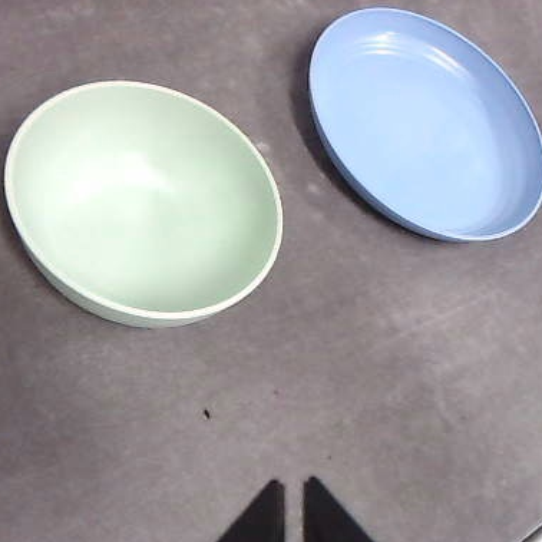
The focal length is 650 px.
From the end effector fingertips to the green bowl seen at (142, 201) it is 29.0 cm.
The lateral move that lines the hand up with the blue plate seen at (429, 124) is 10.2 cm to the right.
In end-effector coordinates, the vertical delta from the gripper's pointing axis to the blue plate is 5.2 cm up.
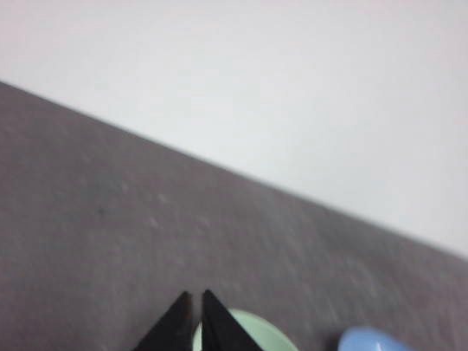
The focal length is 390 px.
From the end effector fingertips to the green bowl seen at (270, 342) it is 33.3 cm.
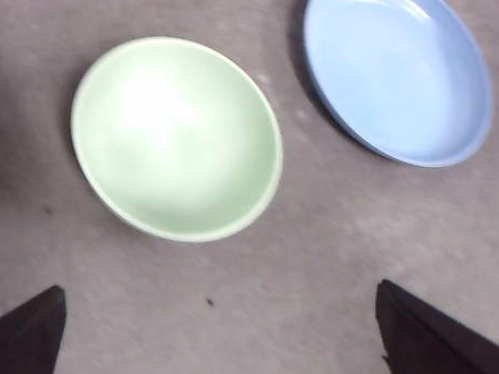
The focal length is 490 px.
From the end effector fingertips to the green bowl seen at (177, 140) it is 25.0 cm.
